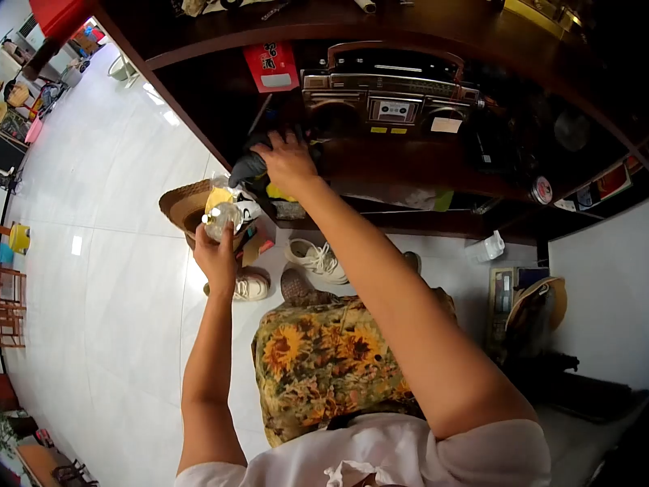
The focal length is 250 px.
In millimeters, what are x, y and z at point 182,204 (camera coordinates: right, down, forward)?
(-445, -118, 687)

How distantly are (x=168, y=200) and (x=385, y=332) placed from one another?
2.376 ft

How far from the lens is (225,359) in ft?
1.28

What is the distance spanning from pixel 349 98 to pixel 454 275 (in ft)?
2.62

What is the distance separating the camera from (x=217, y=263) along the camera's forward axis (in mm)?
395

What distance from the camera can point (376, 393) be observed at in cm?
36.8

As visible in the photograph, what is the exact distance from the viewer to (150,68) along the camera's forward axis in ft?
0.59

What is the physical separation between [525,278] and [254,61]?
1.16 metres

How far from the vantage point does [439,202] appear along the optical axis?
68.4 centimetres

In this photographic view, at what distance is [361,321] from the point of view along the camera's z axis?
399 mm

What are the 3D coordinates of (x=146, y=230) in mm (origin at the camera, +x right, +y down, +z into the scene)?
(-883, -53, 1013)

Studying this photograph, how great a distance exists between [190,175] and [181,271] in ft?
1.52

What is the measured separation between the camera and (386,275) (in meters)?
0.28

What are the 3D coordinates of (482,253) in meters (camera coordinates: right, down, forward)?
(0.572, 0.044, 0.766)

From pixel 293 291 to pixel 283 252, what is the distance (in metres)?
0.16

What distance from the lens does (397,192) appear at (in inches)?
26.18

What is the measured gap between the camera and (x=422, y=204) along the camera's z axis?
2.299ft

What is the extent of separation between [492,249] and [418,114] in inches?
22.94
